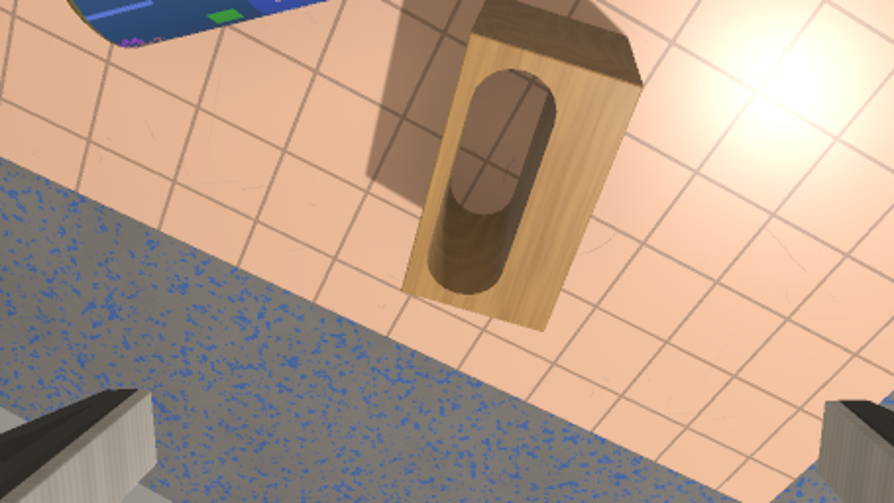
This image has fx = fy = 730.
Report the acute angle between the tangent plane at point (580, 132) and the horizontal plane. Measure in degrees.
roughly 0°
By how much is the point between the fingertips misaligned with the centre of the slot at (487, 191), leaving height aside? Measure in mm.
roughly 27 mm
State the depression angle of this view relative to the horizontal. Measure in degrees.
roughly 59°
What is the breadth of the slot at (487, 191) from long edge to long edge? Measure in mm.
roughly 28 mm
